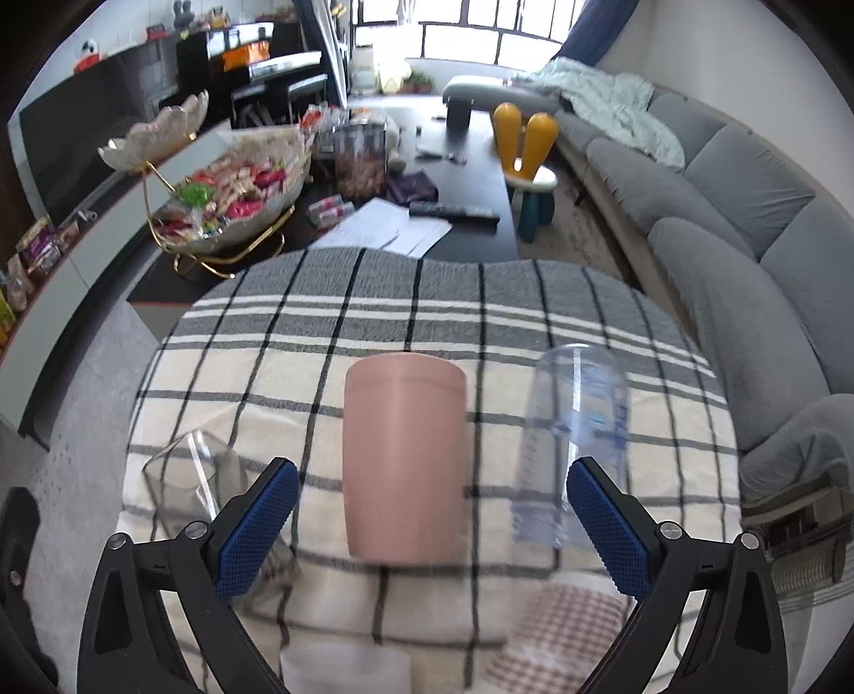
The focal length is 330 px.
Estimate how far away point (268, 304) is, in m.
0.28
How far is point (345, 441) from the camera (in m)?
0.17
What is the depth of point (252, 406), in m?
0.23
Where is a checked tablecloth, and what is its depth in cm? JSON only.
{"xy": [480, 321], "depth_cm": 28.5}
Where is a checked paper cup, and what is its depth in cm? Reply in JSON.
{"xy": [566, 625], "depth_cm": 11.9}
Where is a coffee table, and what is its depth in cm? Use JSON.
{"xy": [469, 182], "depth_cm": 63.8}
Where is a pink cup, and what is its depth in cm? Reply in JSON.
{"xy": [403, 459], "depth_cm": 15.7}
